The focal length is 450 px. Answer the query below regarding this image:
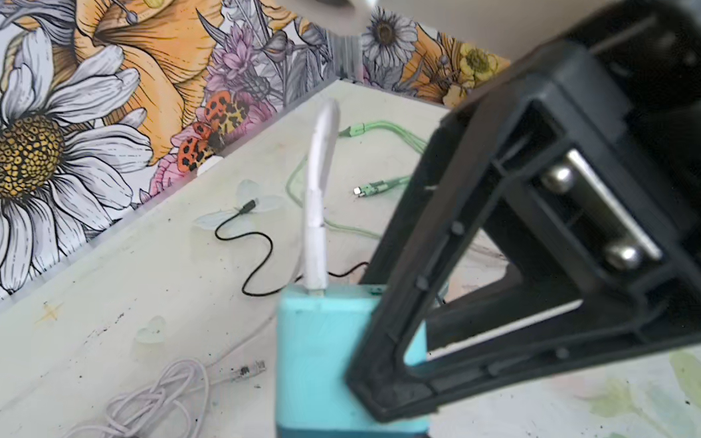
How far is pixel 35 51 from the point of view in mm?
438

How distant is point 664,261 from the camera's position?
0.345ft

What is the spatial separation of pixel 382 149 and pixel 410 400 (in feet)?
1.795

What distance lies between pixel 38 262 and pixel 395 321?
579 mm

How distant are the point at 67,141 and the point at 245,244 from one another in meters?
0.251

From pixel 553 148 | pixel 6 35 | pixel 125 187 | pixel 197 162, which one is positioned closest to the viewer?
pixel 553 148

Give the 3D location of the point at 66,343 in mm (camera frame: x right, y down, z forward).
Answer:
(-300, 123, 431)

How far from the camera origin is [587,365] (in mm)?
114

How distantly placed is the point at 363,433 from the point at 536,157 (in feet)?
0.251

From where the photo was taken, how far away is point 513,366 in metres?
0.117

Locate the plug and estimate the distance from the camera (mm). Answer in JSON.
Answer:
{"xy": [328, 371], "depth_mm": 120}

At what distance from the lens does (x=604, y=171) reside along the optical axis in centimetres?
10.2

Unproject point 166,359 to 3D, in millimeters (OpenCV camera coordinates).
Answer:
(-181, 128, 415)

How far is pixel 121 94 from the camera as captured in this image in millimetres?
534

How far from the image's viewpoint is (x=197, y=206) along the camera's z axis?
582 mm

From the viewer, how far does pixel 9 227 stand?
1.564 ft

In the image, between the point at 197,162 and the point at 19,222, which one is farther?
the point at 197,162

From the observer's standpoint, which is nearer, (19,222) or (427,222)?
(427,222)
